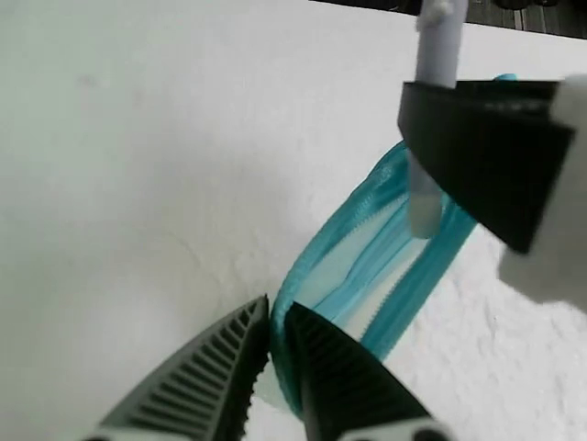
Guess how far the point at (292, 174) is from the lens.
0.373 metres

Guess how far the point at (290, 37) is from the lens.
0.431 metres

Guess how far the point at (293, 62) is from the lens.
0.419 metres

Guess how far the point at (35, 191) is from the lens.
0.363 metres

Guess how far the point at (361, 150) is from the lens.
0.383 metres

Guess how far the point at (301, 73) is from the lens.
0.414 metres

